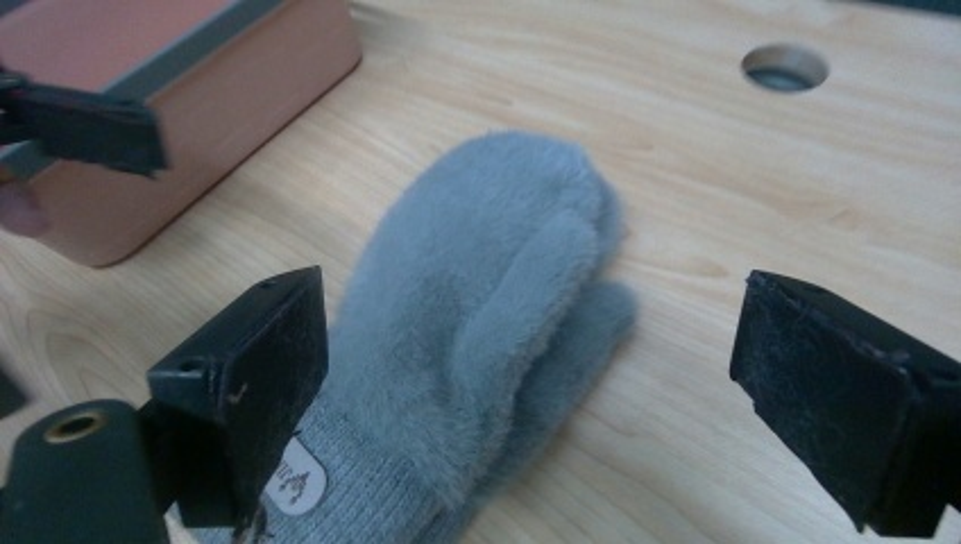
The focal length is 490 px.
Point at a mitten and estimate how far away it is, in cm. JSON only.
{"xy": [481, 307], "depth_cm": 20.3}
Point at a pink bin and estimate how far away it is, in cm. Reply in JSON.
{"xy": [214, 69], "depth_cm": 28.8}
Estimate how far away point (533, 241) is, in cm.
20.8
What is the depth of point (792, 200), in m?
0.260
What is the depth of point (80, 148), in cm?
17.2
